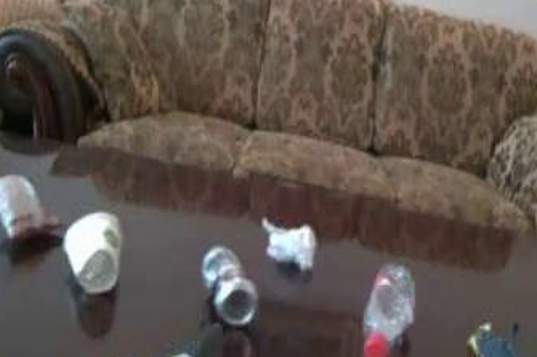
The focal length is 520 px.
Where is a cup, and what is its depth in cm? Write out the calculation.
Location: (93, 240)
Edges: (66, 253), (119, 253)
Size in the image = 119 - 66 = 53 px
Real size ≈ 7.8 cm
Distance = focal length × real size / size in the image = 520 × 7.8 / 53 = 76.5 cm
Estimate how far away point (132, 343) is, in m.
0.69
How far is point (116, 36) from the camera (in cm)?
197.0
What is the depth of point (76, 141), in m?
1.80
